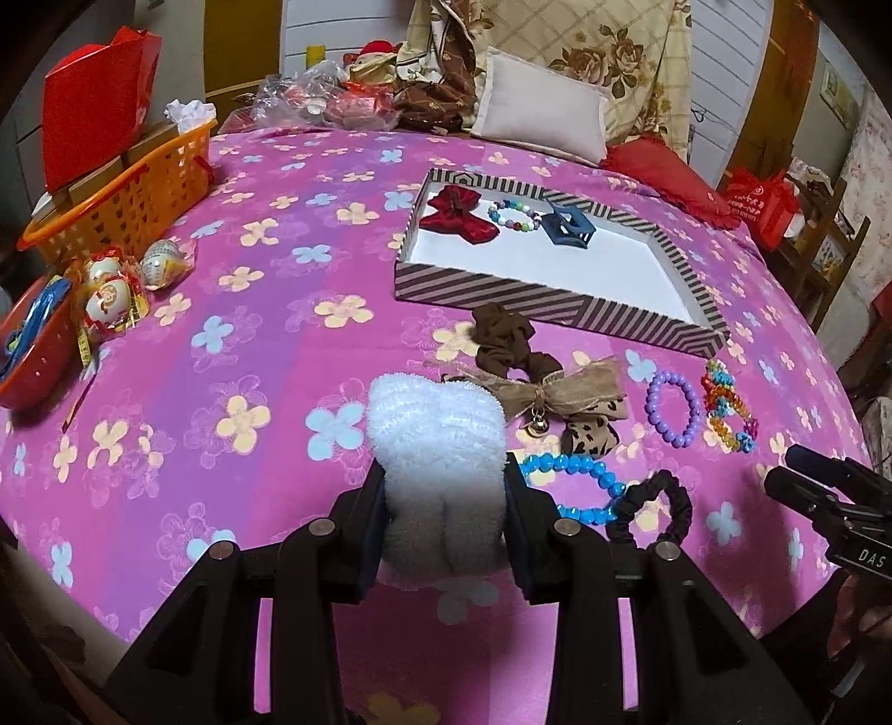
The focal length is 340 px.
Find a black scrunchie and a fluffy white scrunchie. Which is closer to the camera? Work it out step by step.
Black scrunchie: pixel (661, 482), depth ≈ 18.2 cm
Fluffy white scrunchie: pixel (438, 441), depth ≈ 10.4 cm
Comparison: 10.4 < 18.2
Closer: fluffy white scrunchie
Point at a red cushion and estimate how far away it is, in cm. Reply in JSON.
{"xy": [645, 159], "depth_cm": 67.9}
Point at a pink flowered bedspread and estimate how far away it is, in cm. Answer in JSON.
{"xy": [221, 421], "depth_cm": 18.2}
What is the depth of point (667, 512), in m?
0.181
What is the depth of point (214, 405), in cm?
18.8
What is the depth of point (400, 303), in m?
0.264
